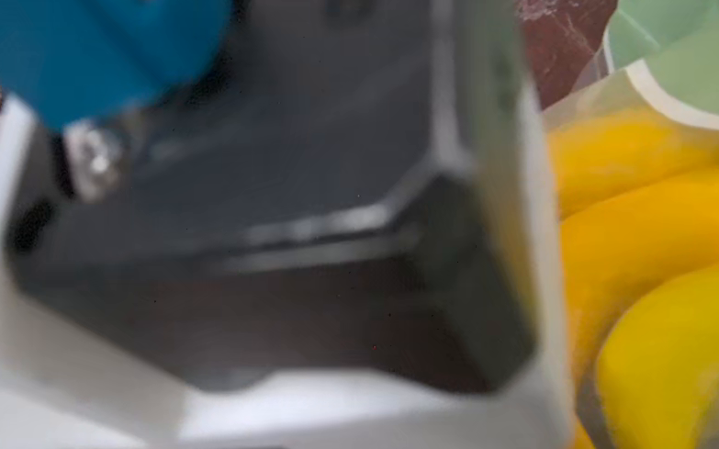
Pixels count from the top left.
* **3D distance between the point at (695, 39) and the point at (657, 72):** 13 mm
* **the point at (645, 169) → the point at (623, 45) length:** 58 mm
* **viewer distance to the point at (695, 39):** 223 mm
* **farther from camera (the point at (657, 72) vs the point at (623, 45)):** the point at (623, 45)
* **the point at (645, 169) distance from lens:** 220 mm
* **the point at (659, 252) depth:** 214 mm
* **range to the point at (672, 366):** 190 mm
